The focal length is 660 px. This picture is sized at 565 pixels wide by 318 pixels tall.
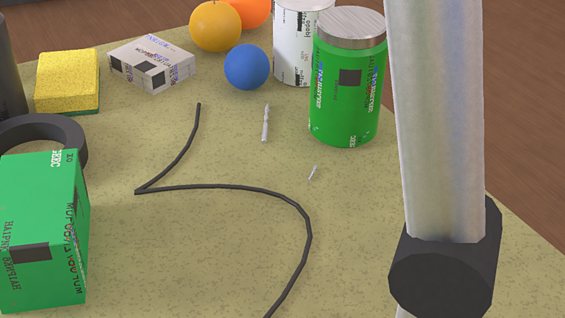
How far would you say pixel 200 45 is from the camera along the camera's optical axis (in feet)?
2.85

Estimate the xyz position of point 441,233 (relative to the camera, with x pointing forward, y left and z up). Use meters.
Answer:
(0.364, -0.088, -0.041)

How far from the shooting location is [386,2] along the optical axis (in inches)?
12.12

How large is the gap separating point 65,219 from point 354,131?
1.050ft

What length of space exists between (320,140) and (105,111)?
0.846ft

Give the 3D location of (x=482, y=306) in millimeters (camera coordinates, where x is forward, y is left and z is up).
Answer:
(372, -114, -84)

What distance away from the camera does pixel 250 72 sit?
779 mm

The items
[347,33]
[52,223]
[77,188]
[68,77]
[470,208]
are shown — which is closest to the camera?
[470,208]

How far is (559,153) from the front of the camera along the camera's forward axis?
1.74 metres

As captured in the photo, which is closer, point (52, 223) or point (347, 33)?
point (52, 223)

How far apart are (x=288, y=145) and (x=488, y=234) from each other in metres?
0.37

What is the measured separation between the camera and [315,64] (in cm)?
68.1

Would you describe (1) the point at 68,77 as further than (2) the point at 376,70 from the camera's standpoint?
Yes

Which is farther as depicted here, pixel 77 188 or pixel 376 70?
pixel 376 70

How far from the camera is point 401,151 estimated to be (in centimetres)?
35.3

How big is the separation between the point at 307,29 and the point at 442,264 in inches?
18.10

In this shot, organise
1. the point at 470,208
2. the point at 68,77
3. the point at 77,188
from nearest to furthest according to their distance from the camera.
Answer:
the point at 470,208 → the point at 77,188 → the point at 68,77

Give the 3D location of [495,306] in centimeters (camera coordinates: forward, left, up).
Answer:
(55.8, -18.1, -12.5)

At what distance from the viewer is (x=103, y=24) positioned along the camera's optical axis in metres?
2.27

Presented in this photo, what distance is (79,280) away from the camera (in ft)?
1.76

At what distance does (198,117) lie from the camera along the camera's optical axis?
763 millimetres

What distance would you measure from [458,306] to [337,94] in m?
0.34

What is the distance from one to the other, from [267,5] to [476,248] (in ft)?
2.03
